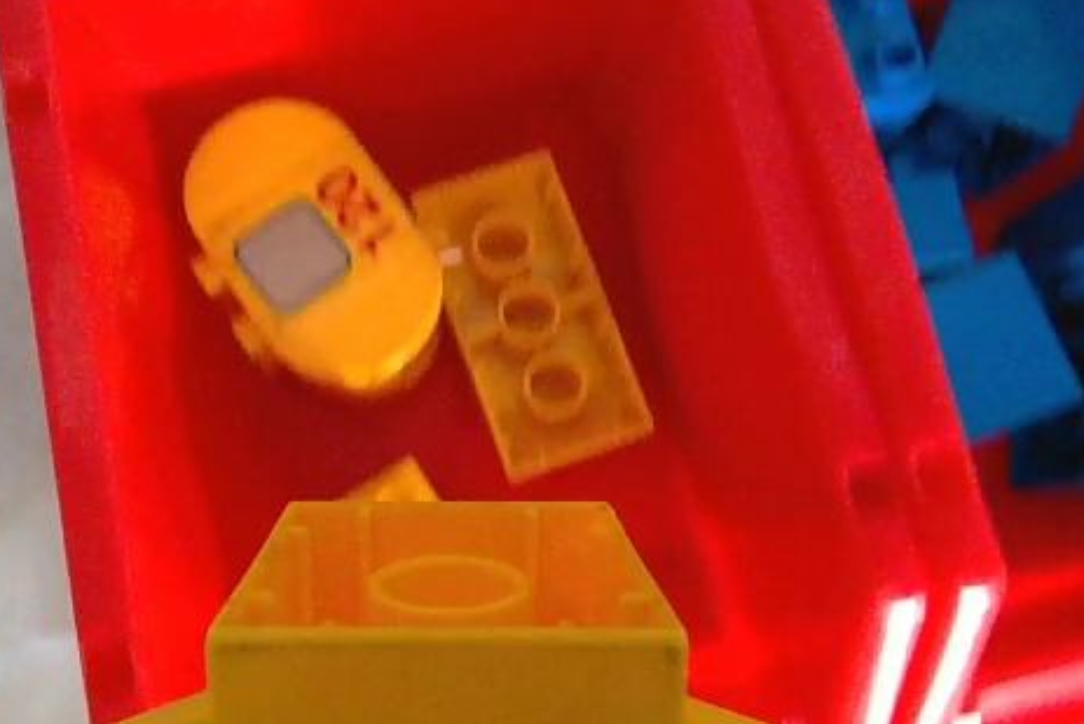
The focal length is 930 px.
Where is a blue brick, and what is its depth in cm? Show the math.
Pixel: (1010, 371)
Edge pixels: (972, 267), (1028, 421)
Span in pixels = √((1028 − 972)² + (421 − 267)²) = 164 px
True span ≈ 3.2 cm
Distance from the camera = focal length × true span ÷ span in pixels = 930 × 3.2 ÷ 164 = 18.1 cm
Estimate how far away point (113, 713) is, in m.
0.131
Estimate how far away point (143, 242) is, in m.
0.174
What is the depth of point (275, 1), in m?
0.172
